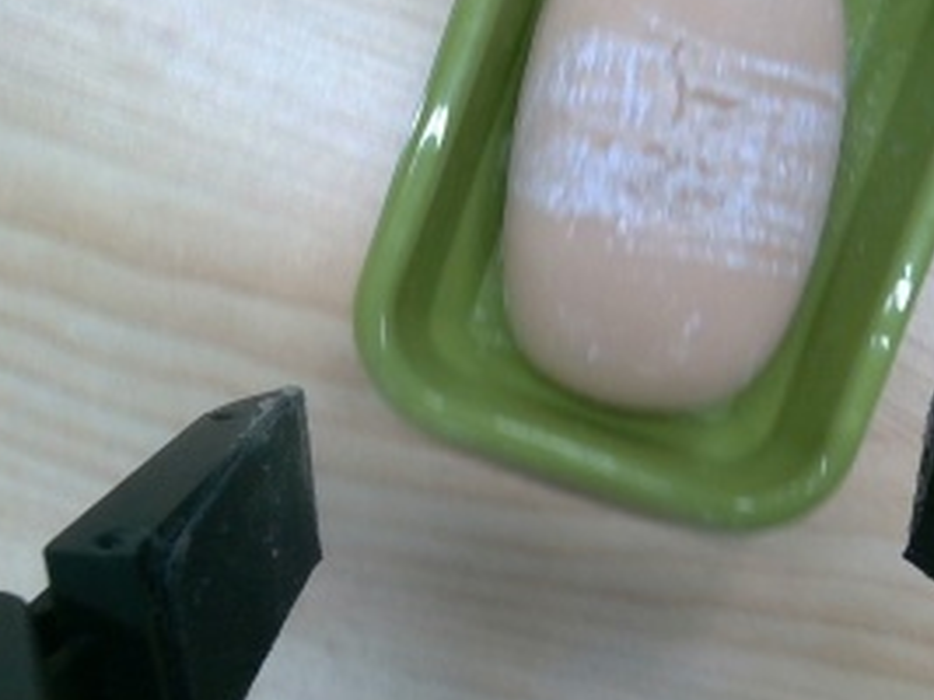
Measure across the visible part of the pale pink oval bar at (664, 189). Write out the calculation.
Actual span: about 5.5 cm
Edges: (508, 172), (828, 207)
Span in pixels = sqrt((828 - 508)^2 + (207 - 172)^2) = 322 px
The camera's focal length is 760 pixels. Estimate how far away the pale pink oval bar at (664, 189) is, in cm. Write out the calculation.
Distance from the camera = focal length * actual span / span in pixels = 760 * 5.5 / 322 = 13.0 cm
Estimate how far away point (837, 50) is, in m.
0.129
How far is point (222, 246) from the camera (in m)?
0.156
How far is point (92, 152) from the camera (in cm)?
15.4
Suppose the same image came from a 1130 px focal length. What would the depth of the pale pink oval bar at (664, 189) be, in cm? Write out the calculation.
Distance from the camera = focal length * actual span / span in pixels = 1130 * 5.5 / 322 = 19.3 cm
